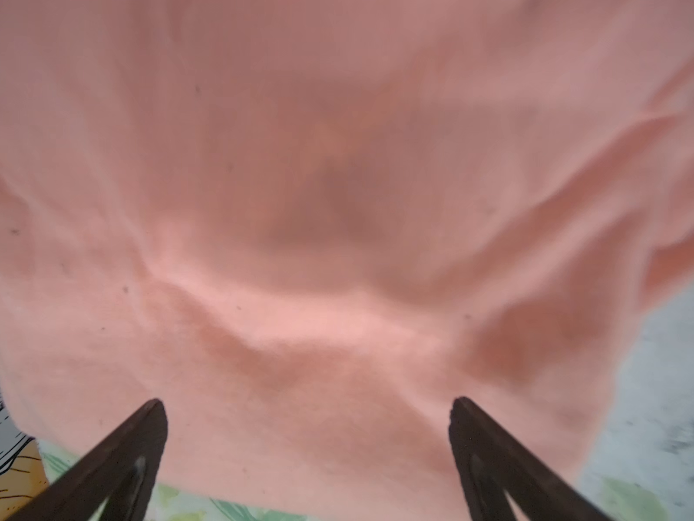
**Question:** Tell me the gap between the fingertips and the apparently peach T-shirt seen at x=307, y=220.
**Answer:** 0.061 metres.

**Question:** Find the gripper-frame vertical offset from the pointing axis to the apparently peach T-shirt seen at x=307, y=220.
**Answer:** Up by 0.051 metres.

